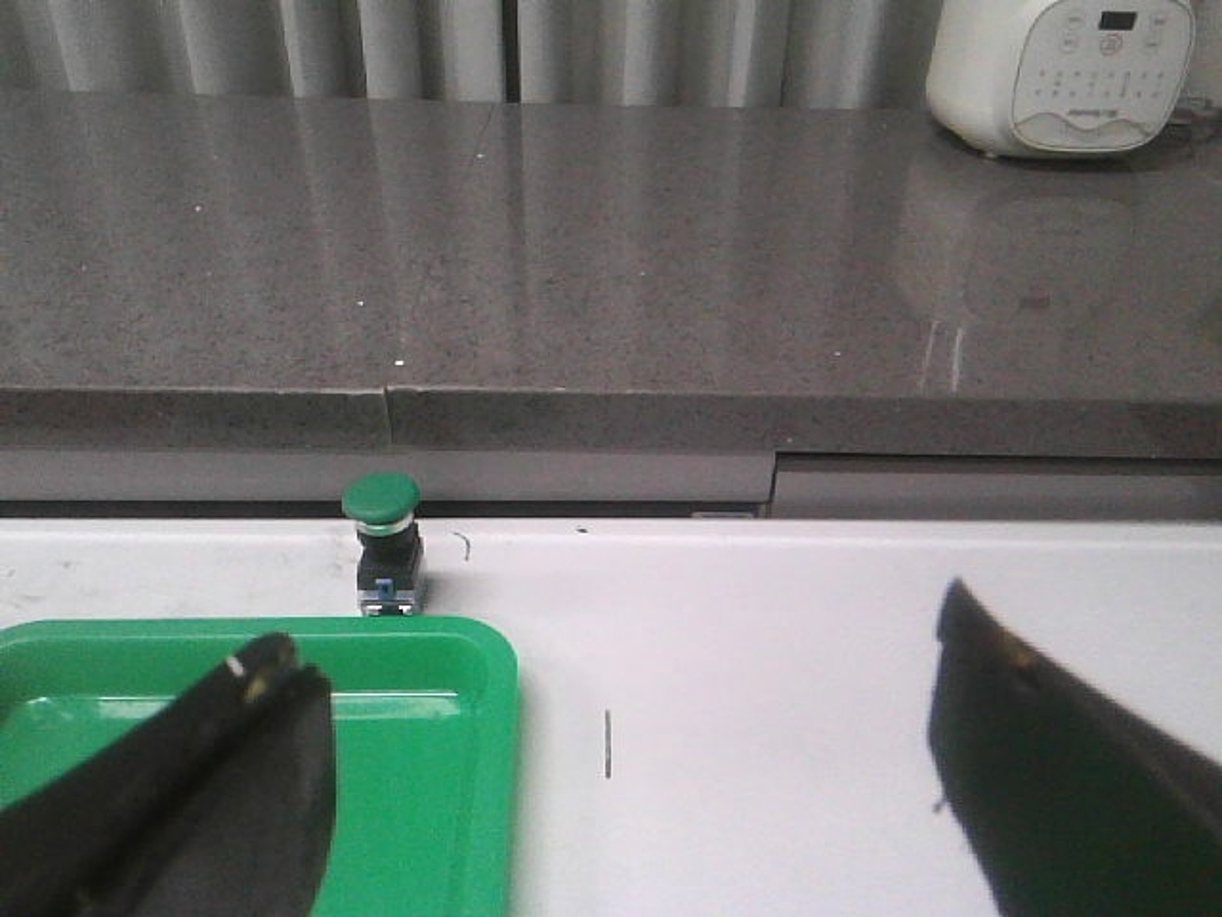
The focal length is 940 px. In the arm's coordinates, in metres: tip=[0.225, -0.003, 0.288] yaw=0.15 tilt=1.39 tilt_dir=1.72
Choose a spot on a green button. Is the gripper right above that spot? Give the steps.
Green button: pixel (384, 541)
Spot straight below the gripper: below the image
Gap right in the image: about -0.119 m
Gap up in the image: about 0.295 m
Image right, in the arm's axes = (cos(yaw), sin(yaw)) = (cos(0.15), sin(0.15)) = (0.989, 0.149)
Image up, in the arm's axes = (-sin(yaw), cos(yaw)) = (-0.149, 0.989)
Move = gap right * image right + gap up * image up = -0.119 * (0.989, 0.149) + 0.295 * (-0.149, 0.989) = (-0.162, 0.274) m
Goal = tip + move = (0.225, -0.003) + (-0.162, 0.274) = (0.063, 0.271) m
Distance to move = sqrt((-0.162)^2 + 0.274^2) = 0.318 m
Lined up (within 0.02 m)? 0.318 >= 0.02, so no
